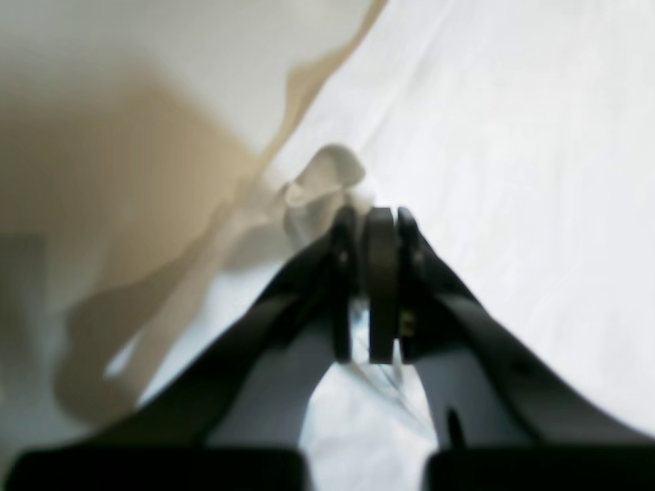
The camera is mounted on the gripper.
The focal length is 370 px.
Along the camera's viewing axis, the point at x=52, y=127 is 6.4 inches out.
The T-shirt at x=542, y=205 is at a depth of 7.4 inches.
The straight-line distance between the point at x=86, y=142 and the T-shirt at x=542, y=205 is 8.5 inches.
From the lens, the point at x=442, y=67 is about 7.6 inches away.
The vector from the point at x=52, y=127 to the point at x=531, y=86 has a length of 9.2 inches.
